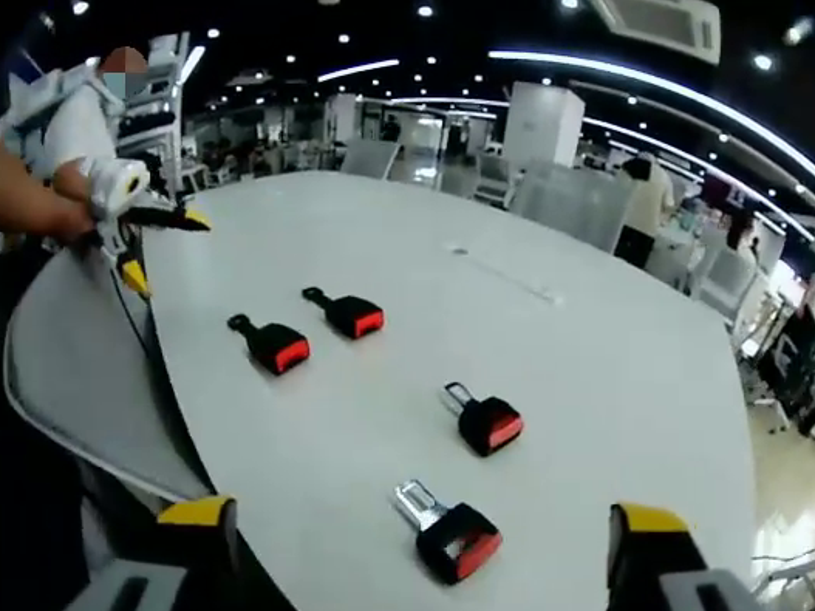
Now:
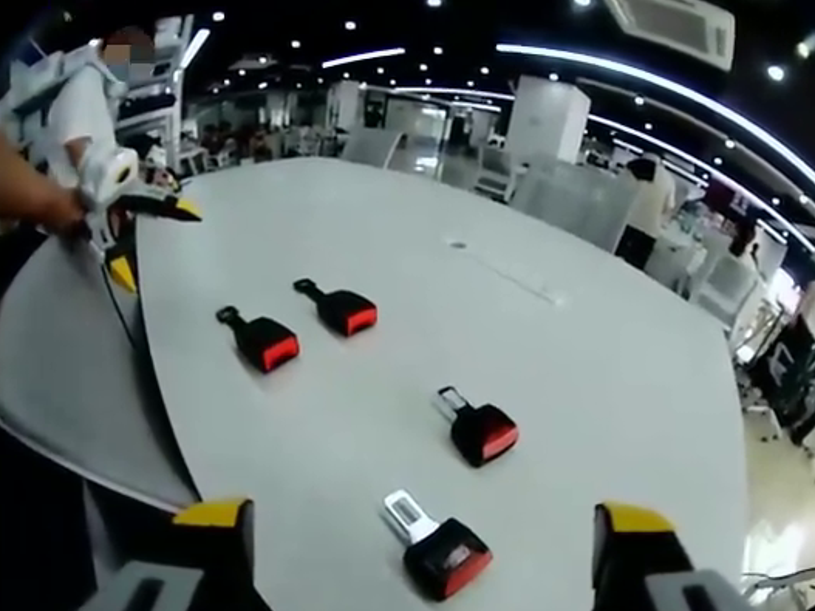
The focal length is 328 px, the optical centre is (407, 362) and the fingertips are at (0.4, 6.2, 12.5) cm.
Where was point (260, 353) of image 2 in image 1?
[272, 356]
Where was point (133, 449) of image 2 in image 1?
[150, 445]
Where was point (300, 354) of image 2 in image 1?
[311, 357]
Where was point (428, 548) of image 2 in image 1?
[439, 533]
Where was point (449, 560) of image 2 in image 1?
[460, 544]
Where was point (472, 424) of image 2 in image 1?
[478, 416]
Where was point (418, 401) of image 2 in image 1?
[425, 397]
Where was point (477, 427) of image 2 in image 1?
[482, 419]
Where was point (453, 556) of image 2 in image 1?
[464, 539]
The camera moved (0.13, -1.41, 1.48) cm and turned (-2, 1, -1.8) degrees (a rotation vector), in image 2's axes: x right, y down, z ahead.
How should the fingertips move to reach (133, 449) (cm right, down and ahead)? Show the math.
Same point in image 1: (150, 445)
Lens distortion: too large to triangulate
Estimated depth ≈ 20.0 cm
Right of the camera ≈ -23.6 cm
Down from the camera ≈ 7.5 cm
Offset = (right, down, depth) − fingertips = (-23.6, 7.5, 20.0) − (0.4, 6.2, 12.5) = (-24.0, 1.3, 7.5) cm
If I closed now, would that point be between the fingertips? no
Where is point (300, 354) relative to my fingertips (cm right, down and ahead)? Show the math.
Same point in image 1: (311, 357)
Lens distortion: small
Without the rotation = (311, 357) rotated by (2, -1, 1.8) degrees = (305, 342)
Shift in y = 342 − 354 = -12 px
Pixels from centre = 342 − 362 = -20 px
Depth = (focal length × move down − pixels from centre × move ahead) ÷ shift = (328 × (-1.41) − (-20) × 1.48) ÷ (-12) = (-462.48 − (-29.6)) ÷ (-12) = -432.88 ÷ (-12) = 36.1 cm
Right of the camera ≈ -12.2 cm
Down from the camera ≈ -0.8 cm
Offset = (right, down, depth) − fingertips = (-12.2, -0.8, 36.1) − (0.4, 6.2, 12.5) = (-12.6, -7.0, 23.6) cm
If I closed now, would that point be between the fingertips? no
